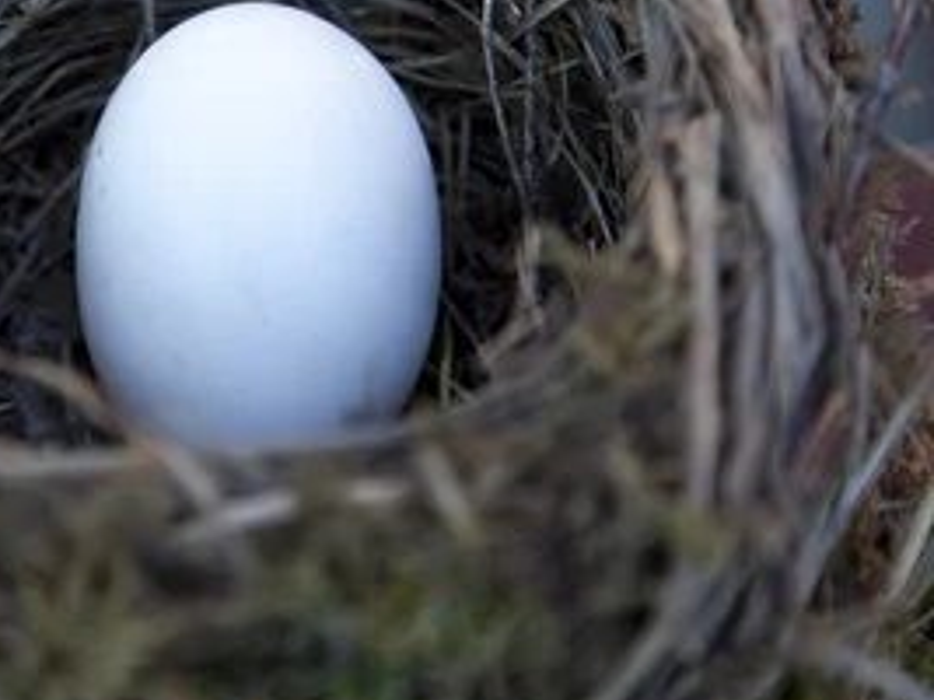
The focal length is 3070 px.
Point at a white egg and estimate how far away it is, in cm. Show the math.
Location: (257, 232)
Endpoints: (257, 446), (260, 5)
Apparent span = sqrt((260 - 257)**2 + (446 - 5)**2) = 441 px
True span ~ 4.2 cm
Depth = focal length * true span / apparent span = 3070 * 4.2 / 441 = 29.2 cm
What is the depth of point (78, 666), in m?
0.23
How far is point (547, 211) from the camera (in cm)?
31.0
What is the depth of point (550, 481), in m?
0.24
